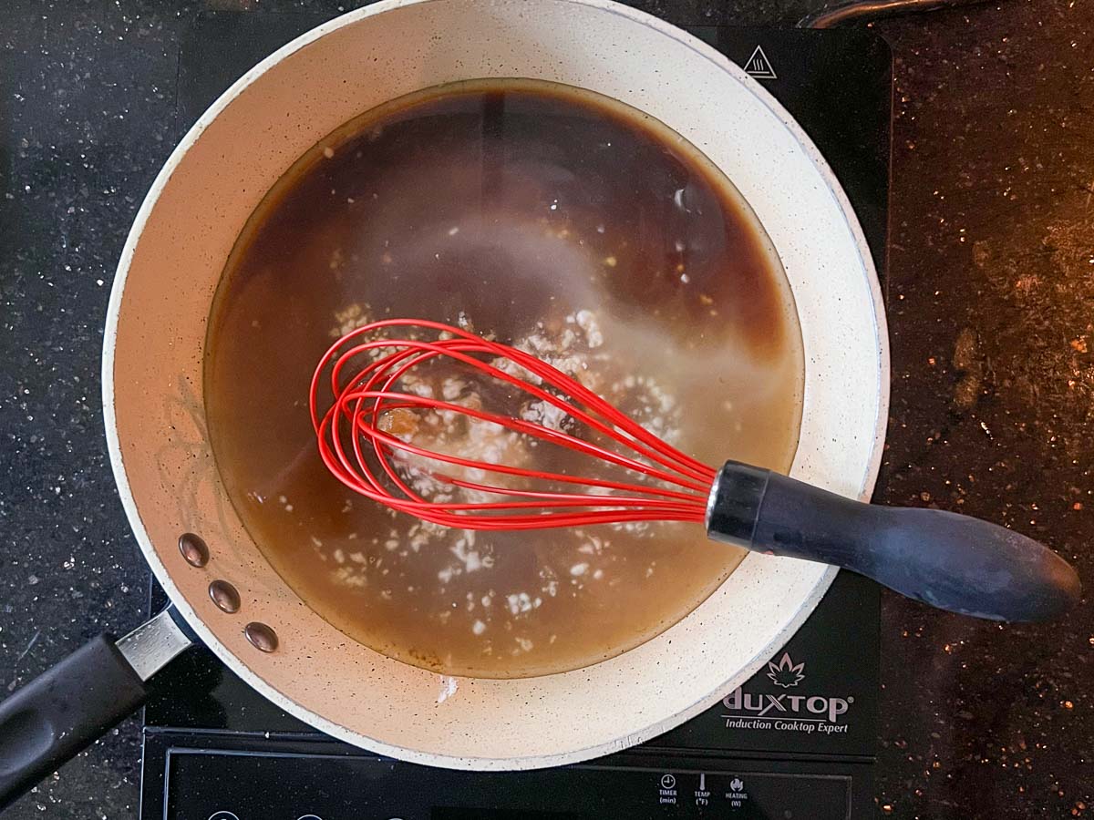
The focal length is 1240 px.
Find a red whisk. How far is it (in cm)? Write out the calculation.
Pixel: (642, 483)
Edges: (314, 390), (1074, 592)
Size in the image = √((1074 − 314)² + (592 − 390)²) = 786 px
Physical size ≈ 27.5 cm
Distance = focal length × physical size ÷ size in the image = 1240 × 27.5 ÷ 786 = 43.4 cm
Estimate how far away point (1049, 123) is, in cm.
46.8
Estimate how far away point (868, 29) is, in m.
0.460
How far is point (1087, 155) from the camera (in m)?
0.467
